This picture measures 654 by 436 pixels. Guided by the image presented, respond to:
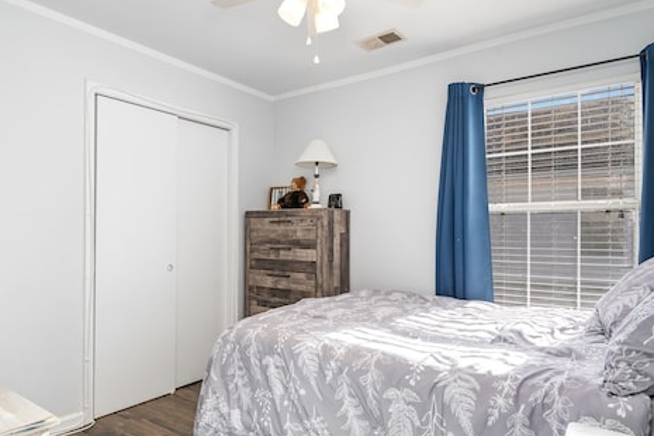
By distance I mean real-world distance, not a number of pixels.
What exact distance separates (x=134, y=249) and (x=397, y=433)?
2255 millimetres

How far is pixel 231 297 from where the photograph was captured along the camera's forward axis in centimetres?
385

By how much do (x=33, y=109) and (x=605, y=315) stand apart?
10.8 ft

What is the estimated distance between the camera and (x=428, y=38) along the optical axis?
3.09 m

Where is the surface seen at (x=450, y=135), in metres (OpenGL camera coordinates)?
(0.91, 0.61, -3.21)

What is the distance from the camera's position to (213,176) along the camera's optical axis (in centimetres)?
376

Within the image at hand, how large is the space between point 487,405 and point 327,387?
0.64 meters

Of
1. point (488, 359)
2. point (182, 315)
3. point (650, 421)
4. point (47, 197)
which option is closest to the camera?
point (650, 421)

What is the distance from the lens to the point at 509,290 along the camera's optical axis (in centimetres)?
315

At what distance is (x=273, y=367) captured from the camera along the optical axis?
1.98m

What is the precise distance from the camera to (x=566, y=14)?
9.20ft

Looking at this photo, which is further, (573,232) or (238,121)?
(238,121)

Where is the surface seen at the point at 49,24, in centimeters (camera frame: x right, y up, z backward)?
(-172, 120, -256)

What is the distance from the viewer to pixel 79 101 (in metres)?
2.71

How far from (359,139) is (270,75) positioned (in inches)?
38.2

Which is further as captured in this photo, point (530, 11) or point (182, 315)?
point (182, 315)

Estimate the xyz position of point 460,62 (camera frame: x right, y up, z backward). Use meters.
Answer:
(1.01, 1.18, -3.31)

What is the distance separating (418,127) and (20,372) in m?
3.21

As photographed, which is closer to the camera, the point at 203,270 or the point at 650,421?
the point at 650,421

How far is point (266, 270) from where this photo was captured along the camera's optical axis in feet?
12.3

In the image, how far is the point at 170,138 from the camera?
331cm

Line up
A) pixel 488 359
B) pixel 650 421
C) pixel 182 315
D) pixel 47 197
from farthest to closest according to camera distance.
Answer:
1. pixel 182 315
2. pixel 47 197
3. pixel 488 359
4. pixel 650 421

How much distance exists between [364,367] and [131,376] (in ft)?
6.79
